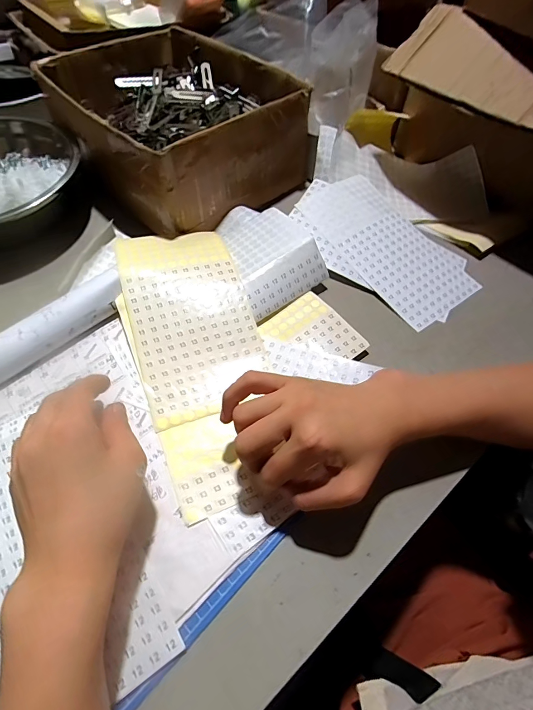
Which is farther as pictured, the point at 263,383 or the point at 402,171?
the point at 402,171

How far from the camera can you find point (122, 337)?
37.4 cm

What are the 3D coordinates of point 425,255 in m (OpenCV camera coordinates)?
(0.202, -0.126, 0.456)

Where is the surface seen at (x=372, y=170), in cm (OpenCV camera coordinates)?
(15.2, -26.5, 51.7)

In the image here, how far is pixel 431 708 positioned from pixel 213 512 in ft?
0.792

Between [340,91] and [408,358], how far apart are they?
1.309 ft

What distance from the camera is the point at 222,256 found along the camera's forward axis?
0.408 metres

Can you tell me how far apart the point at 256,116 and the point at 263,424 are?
0.374m

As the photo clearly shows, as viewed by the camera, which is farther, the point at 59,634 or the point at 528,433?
the point at 528,433

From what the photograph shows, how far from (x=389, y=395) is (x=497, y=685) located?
22.8 cm

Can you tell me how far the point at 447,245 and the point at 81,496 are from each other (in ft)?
1.641

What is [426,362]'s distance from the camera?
38.3cm

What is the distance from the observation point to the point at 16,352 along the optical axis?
0.336 m

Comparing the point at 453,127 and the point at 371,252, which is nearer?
the point at 371,252

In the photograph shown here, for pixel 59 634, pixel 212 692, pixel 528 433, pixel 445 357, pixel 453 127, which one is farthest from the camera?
pixel 453 127

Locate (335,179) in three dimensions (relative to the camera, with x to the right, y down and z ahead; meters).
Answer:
(0.094, -0.239, 0.490)

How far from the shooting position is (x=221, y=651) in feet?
0.807

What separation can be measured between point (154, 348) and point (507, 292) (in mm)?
425

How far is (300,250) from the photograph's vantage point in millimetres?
407

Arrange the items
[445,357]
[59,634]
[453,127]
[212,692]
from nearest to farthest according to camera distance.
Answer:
[59,634]
[212,692]
[445,357]
[453,127]

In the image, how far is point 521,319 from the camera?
1.419 ft

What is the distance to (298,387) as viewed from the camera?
0.262 m

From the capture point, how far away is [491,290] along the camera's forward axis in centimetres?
44.7
